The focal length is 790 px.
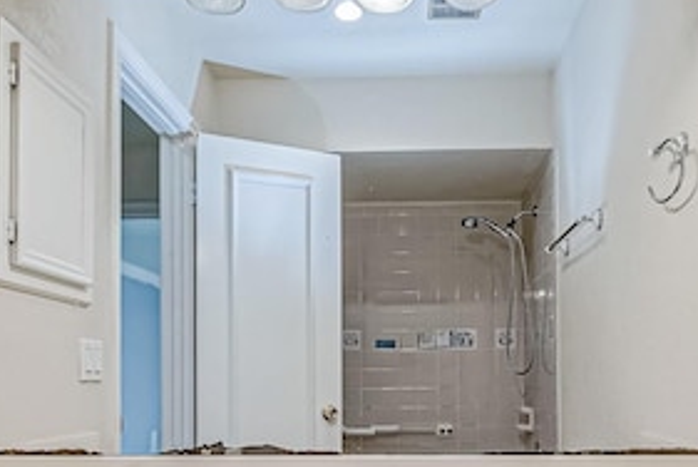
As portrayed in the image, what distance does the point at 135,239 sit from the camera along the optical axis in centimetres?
163

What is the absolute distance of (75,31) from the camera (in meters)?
1.67

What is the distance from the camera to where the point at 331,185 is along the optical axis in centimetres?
160

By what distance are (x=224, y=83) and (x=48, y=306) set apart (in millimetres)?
580

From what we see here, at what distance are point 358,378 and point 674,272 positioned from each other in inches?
25.6

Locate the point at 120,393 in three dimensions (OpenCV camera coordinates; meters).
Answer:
(-0.46, 0.33, 1.57)

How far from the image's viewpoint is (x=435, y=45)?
5.27ft

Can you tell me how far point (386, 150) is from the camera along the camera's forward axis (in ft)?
5.23

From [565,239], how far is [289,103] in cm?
62

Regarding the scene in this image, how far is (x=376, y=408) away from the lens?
1.52 m

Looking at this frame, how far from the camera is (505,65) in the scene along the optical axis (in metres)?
1.61

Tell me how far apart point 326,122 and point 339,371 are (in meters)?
0.50

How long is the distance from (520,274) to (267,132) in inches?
22.9

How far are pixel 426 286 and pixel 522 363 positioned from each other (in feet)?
0.79

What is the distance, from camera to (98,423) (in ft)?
5.07

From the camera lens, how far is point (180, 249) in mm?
1637

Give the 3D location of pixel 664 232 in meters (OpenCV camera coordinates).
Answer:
(0.62, 0.00, 1.53)

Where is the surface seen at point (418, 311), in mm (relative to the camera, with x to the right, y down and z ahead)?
(137, 157, 1537)
